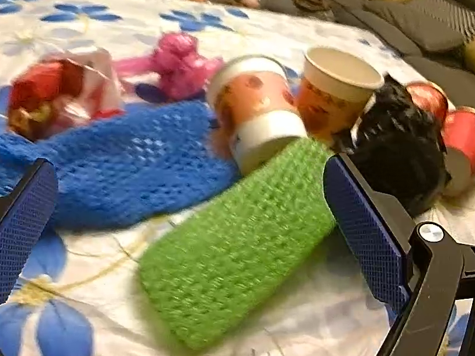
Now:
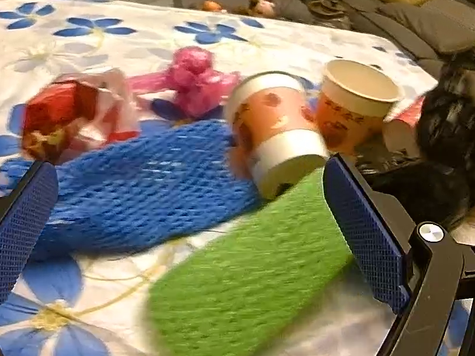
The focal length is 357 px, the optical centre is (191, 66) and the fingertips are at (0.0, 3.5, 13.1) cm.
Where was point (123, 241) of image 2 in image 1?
[106, 217]
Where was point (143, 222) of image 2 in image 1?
[126, 198]
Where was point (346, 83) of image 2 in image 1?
[327, 68]
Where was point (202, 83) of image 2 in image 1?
[186, 66]
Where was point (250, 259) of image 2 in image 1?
[236, 226]
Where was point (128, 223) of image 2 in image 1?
[111, 199]
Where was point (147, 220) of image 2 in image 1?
[130, 196]
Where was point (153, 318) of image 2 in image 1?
[139, 291]
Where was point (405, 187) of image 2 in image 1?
[382, 166]
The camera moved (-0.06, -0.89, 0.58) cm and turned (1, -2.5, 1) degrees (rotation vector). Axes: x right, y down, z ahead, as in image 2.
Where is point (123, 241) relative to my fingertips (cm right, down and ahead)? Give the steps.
Match in image 1: (106, 217)
Lens distortion: too large to triangulate
Estimated depth ≈ 18.3 cm
Right of the camera ≈ -3.9 cm
Down from the camera ≈ 10.0 cm
From the fingertips = (right, down, depth) − fingertips = (-3.9, 10.0, 18.3) − (0.0, 3.5, 13.1) = (-3.9, 6.5, 5.2) cm
Is that point where the fingertips would close? no
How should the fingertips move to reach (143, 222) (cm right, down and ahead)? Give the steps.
Match in image 1: (126, 198)
Lens distortion: too large to triangulate
Estimated depth ≈ 19.3 cm
Right of the camera ≈ -2.8 cm
Down from the camera ≈ 9.1 cm
From the fingertips = (right, down, depth) − fingertips = (-2.8, 9.1, 19.3) − (0.0, 3.5, 13.1) = (-2.8, 5.6, 6.2) cm
Is that point where the fingertips would close? no
